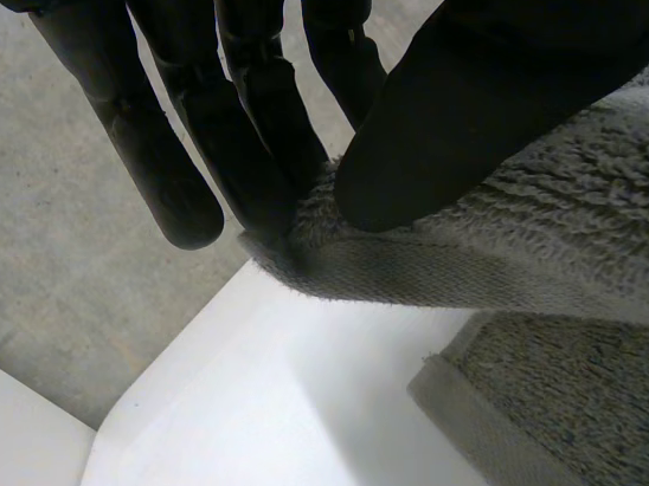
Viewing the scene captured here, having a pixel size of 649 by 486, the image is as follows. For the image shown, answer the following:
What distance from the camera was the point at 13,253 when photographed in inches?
19.13

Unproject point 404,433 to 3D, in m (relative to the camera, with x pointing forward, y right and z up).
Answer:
(0.185, 0.032, -0.076)

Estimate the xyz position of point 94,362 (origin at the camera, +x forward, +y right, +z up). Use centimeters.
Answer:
(52.7, -26.4, -13.7)

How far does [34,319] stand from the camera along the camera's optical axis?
0.502 m

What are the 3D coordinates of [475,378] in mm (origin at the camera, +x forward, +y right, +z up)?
(178, 58, -52)

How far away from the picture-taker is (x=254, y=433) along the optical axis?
0.270 m

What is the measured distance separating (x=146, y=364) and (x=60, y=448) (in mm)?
119

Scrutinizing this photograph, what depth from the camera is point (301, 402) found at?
25.5cm

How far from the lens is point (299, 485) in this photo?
209mm

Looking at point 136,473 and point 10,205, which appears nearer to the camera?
point 136,473

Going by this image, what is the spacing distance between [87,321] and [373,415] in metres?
0.426

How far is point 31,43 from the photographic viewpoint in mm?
460

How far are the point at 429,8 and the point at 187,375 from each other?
1.675 feet

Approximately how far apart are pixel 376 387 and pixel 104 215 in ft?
1.324

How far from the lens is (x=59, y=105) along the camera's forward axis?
1.562 ft

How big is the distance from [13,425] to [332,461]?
1.276 ft

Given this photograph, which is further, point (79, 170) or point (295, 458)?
point (79, 170)

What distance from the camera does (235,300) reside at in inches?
19.03

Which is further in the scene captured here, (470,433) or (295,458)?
(295,458)

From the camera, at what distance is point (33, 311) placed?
0.500m

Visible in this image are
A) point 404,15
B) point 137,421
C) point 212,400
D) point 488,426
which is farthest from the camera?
point 404,15

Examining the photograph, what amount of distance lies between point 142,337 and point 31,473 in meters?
0.170

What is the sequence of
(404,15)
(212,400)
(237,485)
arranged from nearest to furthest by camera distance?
(237,485), (212,400), (404,15)
